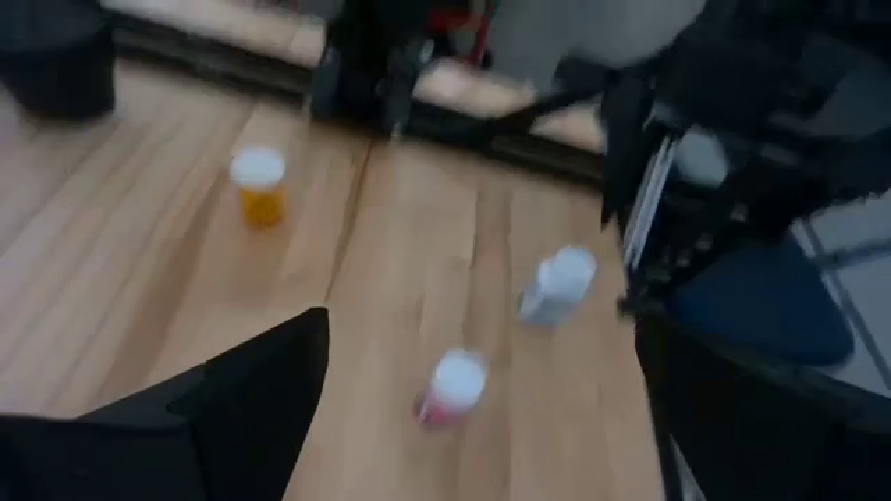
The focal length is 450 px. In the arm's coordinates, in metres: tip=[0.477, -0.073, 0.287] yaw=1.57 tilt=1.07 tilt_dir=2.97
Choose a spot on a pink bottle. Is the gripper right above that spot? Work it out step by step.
Pink bottle: at (453, 386)
Going straight down, the gripper lands: below the image
Error right in the image ~ 0.055 m
Error up in the image ~ 0.079 m
Image right, in the arm's axes = (cos(yaw), sin(yaw)) = (cos(1.57), sin(1.57)) = (0.001, 1.000)
Image up, in the arm's axes = (-sin(yaw), cos(yaw)) = (-1.000, 0.001)
Move = error right * image right + error up * image up = 0.055 * (0.001, 1.000) + 0.079 * (-1.000, 0.001) = (-0.079, 0.055) m
Goal = tip + move = (0.477, -0.073) + (-0.079, 0.055) = (0.398, -0.018) m
Length of the move = sqrt((-0.079)**2 + 0.055**2) = 0.096 m
Lined up (within 0.02 m)? 0.096 >= 0.02, so no
